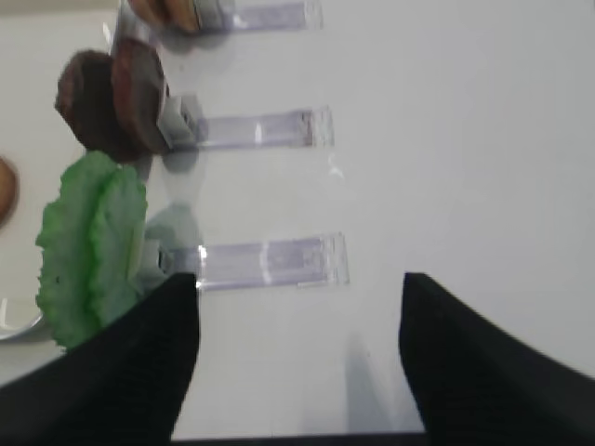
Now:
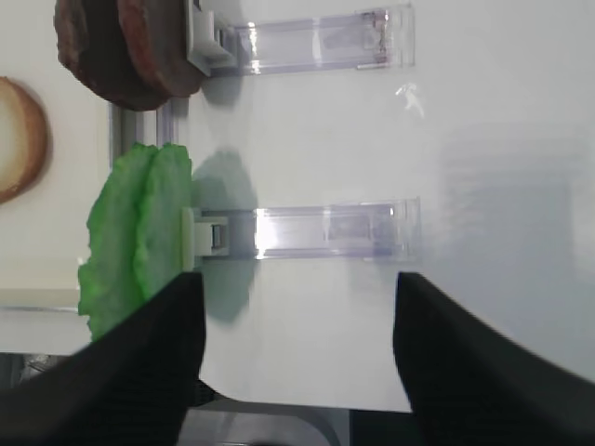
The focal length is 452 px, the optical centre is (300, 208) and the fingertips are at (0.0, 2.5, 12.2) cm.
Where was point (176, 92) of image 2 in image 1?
[144, 139]
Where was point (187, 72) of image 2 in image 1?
[155, 132]
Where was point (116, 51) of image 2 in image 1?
[101, 109]
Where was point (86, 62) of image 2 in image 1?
[76, 111]
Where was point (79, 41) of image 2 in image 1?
[75, 92]
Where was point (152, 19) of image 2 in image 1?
[136, 82]
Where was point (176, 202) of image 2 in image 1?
[131, 214]
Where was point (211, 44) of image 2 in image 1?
[177, 117]
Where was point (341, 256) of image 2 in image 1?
[277, 286]
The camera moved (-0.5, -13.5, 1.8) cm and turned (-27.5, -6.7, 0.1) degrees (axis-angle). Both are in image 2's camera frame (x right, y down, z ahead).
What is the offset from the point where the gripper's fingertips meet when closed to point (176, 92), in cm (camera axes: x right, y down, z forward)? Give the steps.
Match in image 1: (144, 139)
Lens distortion: small
With the camera's turn undone = (144, 139) rotated by (27.5, 6.7, -0.1) degrees = (175, -114)
Shift in y = -114 − 92 = -206 px
Pixels from centre = -114 − 208 = -322 px
Depth = (focal length × move down − pixels from centre × move ahead) / shift = (452 × (-13.5) − (-322) × 1.8) / (-206) = (-6102 − (-579.6)) / (-206) = -5522.4 / (-206) = 26.8 cm
Right of the camera = (x − centre x) × depth / focal length = (176 − 300) × 26.8 / 452 = -7.4 cm
Down from the camera = (y − centre y) × depth / focal length = (92 − 208) × 26.8 / 452 = -6.9 cm
Offset = (right, down, depth) − fingertips = (-7.4, -6.9, 26.8) − (0.0, 2.5, 12.2) = (-7.4, -9.4, 14.6) cm
Between the fingers? no
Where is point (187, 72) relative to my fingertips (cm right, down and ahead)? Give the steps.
Match in image 1: (155, 132)
Lens distortion: small
With the camera's turn undone = (155, 132) rotated by (27.5, 6.7, -0.1) degrees = (186, -125)
Shift in y = -125 − 72 = -197 px
Pixels from centre = -125 − 208 = -333 px
Depth = (focal length × move down − pixels from centre × move ahead) / shift = (452 × (-13.5) − (-333) × 1.8) / (-197) = (-6102 − (-599.4)) / (-197) = -5502.6 / (-197) = 27.9 cm
Right of the camera = (x − centre x) × depth / focal length = (187 − 300) × 27.9 / 452 = -7.0 cm
Down from the camera = (y − centre y) × depth / focal length = (72 − 208) × 27.9 / 452 = -8.4 cm
Offset = (right, down, depth) − fingertips = (-7.0, -8.4, 27.9) − (0.0, 2.5, 12.2) = (-7.0, -10.9, 15.7) cm
Between the fingers? no
